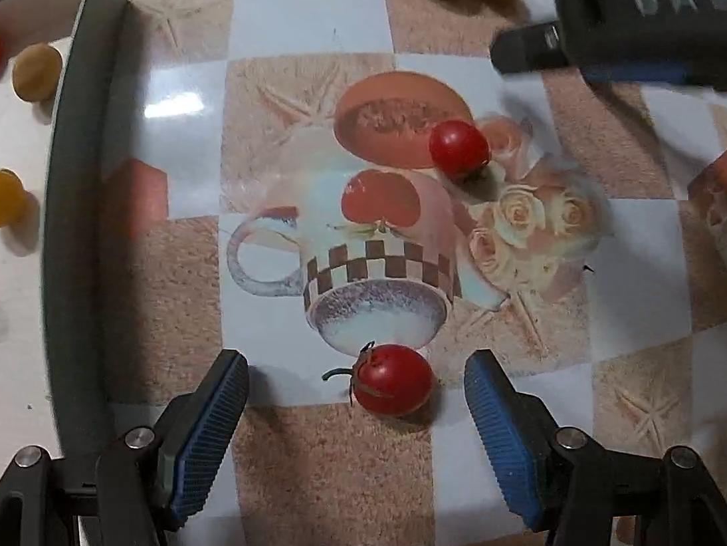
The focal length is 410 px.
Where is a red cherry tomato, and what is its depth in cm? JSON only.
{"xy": [460, 154], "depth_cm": 12.9}
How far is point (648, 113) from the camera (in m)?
0.160
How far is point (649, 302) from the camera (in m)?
0.140
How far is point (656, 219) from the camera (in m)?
0.148
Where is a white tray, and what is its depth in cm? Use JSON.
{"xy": [21, 382], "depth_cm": 10.9}
